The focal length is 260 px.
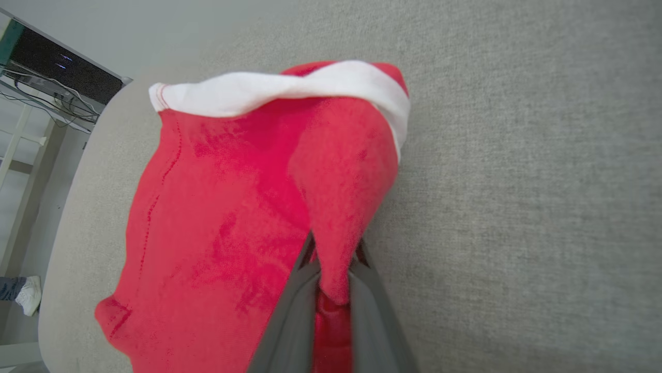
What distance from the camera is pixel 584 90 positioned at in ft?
0.329

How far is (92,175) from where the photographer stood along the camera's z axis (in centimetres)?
38.9

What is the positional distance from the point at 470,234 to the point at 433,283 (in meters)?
0.026

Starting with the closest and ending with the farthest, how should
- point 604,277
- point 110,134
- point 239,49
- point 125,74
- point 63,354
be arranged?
point 604,277, point 239,49, point 63,354, point 110,134, point 125,74

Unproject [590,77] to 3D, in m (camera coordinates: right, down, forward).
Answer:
(0.110, -0.055, 0.101)

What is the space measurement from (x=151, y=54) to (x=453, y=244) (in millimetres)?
932

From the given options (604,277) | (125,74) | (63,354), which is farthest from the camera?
(125,74)

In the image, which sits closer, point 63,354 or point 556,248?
point 556,248

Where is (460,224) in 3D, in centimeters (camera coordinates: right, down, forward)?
(5.7, 0.7, 11.1)

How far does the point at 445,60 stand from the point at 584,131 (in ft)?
0.243

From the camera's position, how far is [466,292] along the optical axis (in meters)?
0.104

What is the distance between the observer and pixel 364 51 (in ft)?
0.547

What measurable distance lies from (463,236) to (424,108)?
0.228ft

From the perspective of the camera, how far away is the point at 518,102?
0.112 metres

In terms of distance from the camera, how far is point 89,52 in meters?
0.717

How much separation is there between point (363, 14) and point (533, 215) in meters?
0.174

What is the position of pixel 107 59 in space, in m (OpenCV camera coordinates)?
(-0.677, -0.454, 0.743)

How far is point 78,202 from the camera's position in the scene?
0.392 m

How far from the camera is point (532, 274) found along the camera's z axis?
0.310 feet

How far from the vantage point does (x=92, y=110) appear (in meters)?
1.140

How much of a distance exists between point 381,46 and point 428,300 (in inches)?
6.01

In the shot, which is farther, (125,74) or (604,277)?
(125,74)

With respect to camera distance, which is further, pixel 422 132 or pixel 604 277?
pixel 422 132
